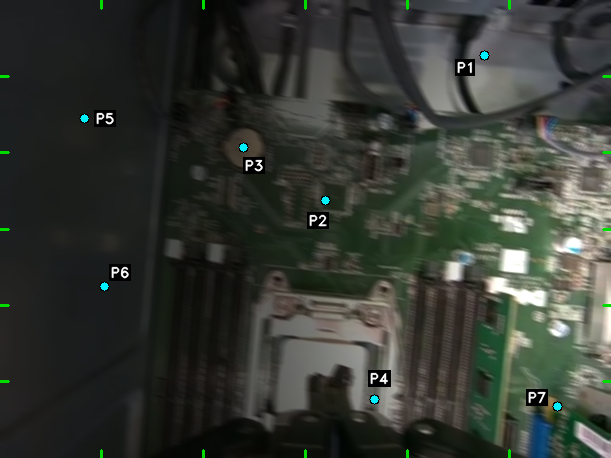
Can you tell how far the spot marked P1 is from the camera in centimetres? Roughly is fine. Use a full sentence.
From where the picture was taken, the spot marked P1 is about 21 centimeters away.
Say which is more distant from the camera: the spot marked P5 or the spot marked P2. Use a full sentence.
From the camera's viewpoint, the farther of the spot marked P5 and the spot marked P2 is the spot marked P2.
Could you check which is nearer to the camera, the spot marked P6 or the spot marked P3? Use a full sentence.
Of the spot marked P6 and the spot marked P3, the one in front from the camera's view is the spot marked P6.
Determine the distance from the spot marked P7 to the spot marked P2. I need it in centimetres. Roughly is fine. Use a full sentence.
The distance of the spot marked P7 from the spot marked P2 is about 15 centimeters.
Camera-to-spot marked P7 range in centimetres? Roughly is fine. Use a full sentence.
The spot marked P7 has a depth from the camera of 18 centimeters.
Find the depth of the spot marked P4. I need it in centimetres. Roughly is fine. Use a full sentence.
The spot marked P4 appears at a camera distance of 20 centimeters.
